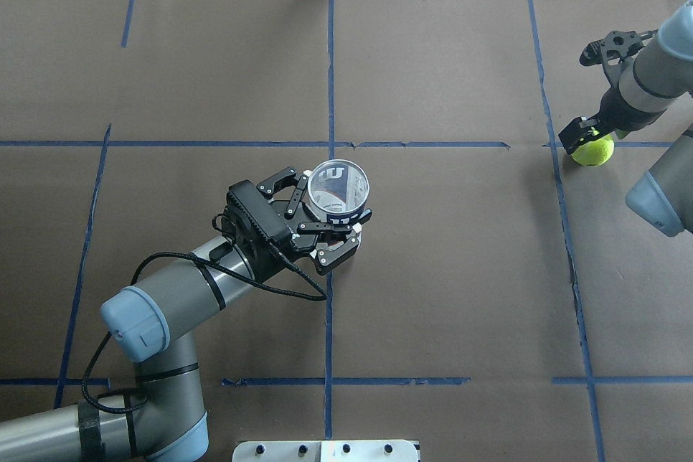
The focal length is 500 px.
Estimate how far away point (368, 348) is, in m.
0.771
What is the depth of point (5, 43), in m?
0.971
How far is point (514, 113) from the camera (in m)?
0.929
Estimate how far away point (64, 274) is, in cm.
81.6
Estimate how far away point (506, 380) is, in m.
0.759
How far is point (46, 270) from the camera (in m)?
0.818
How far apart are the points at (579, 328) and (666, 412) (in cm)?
16.4
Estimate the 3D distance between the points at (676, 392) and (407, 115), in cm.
61.2
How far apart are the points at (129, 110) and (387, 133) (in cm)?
47.5
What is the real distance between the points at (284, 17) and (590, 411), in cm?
86.7
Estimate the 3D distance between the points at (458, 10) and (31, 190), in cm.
86.2
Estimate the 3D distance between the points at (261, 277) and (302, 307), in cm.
23.7
